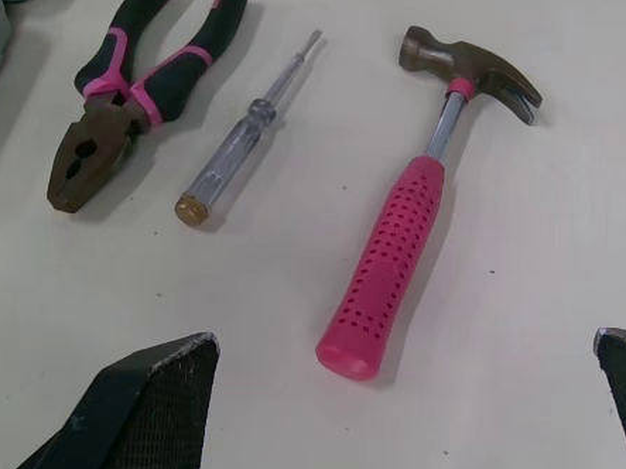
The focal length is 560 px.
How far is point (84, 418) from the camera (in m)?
0.066
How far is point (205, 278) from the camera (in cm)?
21.2
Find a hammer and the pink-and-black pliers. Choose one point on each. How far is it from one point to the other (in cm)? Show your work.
Hammer: at (351, 346), depth ~ 19.0 cm
Pink-and-black pliers: at (122, 109), depth ~ 23.3 cm
Difference in the image plane ~ 13.8 cm
Depth difference = 23.3 - 19.0 = 4.3 cm
Distance = sqrt(difference in the image plane**2 + depth difference**2) = sqrt(13.8**2 + 4.3**2) = 14.5 cm
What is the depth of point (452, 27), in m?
0.281
